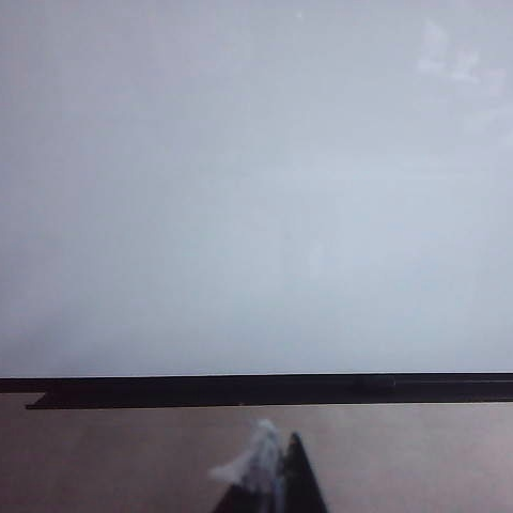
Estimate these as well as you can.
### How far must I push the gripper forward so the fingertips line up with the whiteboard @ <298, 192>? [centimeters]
30.4 centimeters

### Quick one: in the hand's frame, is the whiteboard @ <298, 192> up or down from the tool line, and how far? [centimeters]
Down: 6.5 centimeters

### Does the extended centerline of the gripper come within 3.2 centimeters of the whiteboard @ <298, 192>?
No

